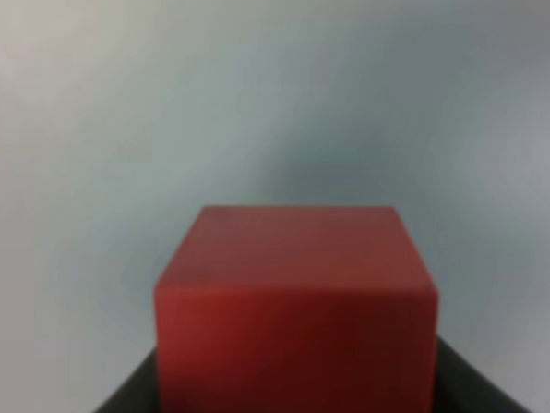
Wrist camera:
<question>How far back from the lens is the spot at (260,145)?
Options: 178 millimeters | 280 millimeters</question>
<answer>178 millimeters</answer>
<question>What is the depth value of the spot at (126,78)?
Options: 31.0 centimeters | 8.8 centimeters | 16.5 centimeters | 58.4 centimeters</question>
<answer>16.5 centimeters</answer>
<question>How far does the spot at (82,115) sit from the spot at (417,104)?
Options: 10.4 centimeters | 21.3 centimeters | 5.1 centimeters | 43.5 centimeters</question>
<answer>10.4 centimeters</answer>
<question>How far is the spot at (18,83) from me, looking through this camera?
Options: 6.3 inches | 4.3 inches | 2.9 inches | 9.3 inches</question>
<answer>6.3 inches</answer>
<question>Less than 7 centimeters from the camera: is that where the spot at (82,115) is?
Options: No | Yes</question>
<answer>No</answer>
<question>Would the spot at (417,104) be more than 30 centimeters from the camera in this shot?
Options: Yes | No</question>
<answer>No</answer>
